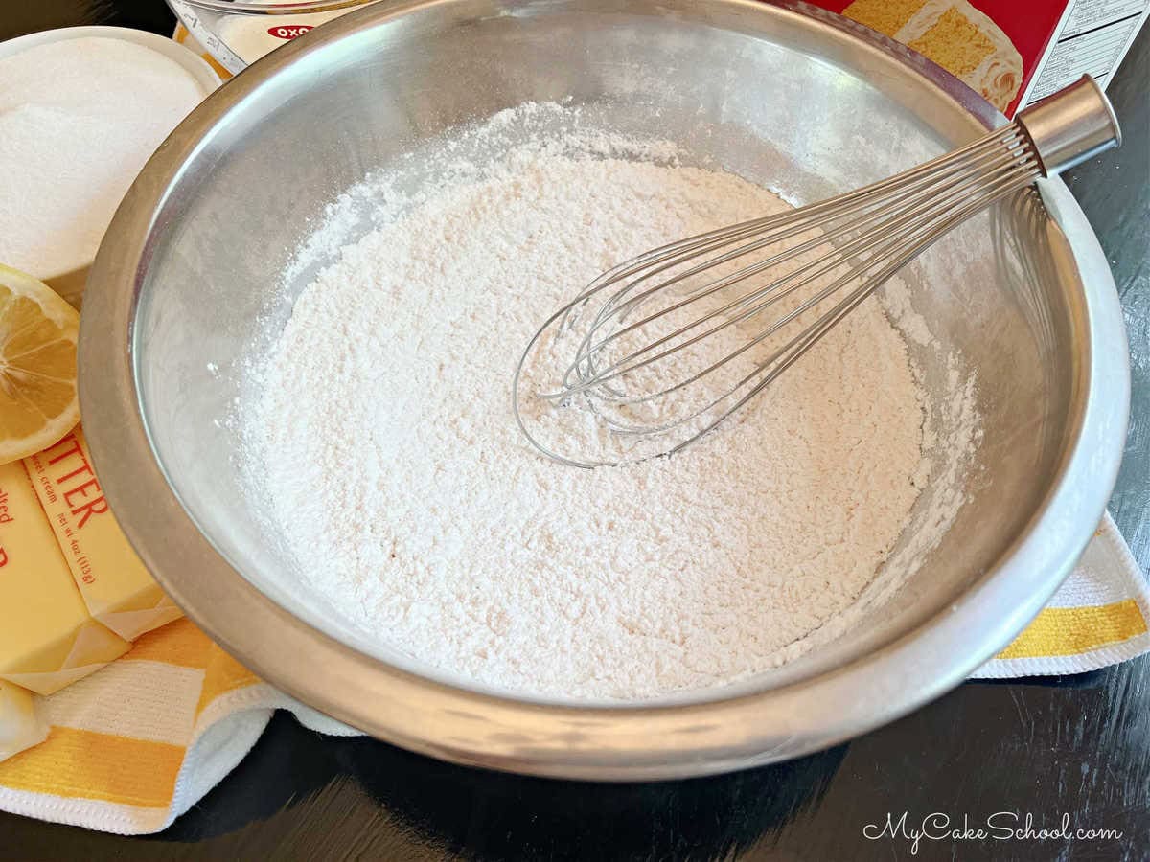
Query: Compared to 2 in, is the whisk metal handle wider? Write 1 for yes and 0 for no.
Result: 0
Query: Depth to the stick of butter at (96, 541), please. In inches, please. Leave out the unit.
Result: 16.7
